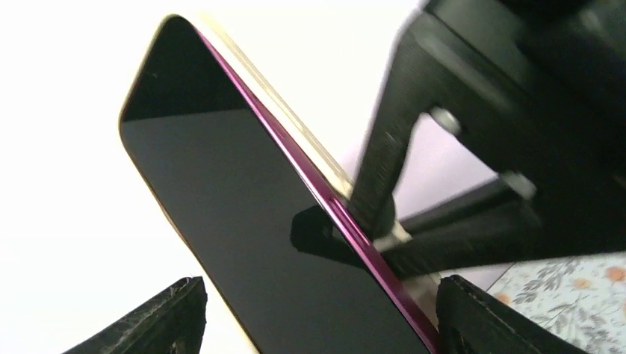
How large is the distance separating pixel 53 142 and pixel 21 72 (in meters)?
0.069

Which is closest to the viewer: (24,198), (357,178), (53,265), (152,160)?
(357,178)

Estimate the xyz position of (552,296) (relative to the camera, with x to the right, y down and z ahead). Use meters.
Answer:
(0.318, 0.159, 0.424)

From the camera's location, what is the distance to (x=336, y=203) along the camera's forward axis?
0.325ft

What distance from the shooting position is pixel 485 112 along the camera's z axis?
64mm

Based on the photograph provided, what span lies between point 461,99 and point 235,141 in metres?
0.073

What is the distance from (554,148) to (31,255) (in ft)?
1.517

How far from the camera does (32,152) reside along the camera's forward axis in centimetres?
32.5

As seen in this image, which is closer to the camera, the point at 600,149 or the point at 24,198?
the point at 600,149

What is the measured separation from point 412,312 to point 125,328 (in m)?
0.074

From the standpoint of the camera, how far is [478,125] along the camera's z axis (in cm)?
6.6

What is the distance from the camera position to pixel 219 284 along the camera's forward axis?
133mm

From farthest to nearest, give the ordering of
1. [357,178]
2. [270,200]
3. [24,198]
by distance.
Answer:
[24,198] > [270,200] > [357,178]

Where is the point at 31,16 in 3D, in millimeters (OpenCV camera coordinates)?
(-264, -151, 301)

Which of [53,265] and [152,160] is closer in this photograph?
[152,160]

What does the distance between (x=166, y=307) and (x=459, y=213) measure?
0.288 ft

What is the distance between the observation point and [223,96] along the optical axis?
0.109 metres

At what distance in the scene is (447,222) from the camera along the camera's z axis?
0.346 feet

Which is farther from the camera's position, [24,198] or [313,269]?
[24,198]

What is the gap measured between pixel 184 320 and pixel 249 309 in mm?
51

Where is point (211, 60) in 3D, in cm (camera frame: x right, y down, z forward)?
(-3.4, -3.9, 10.8)

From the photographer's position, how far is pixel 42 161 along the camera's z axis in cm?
32.9

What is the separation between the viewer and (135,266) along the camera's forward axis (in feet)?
1.238
